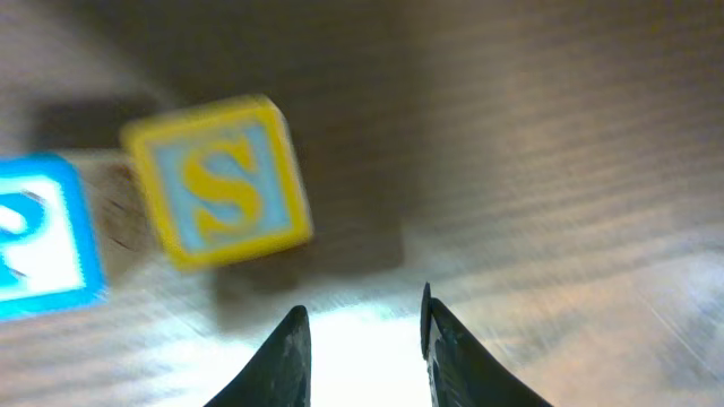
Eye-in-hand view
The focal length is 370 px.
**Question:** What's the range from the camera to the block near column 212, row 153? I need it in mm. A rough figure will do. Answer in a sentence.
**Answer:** From where the picture was taken, the block near column 212, row 153 is about 73 mm away.

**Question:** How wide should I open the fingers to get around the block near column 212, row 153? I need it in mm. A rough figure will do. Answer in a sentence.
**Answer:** The block near column 212, row 153 is roughly 31 mm across.

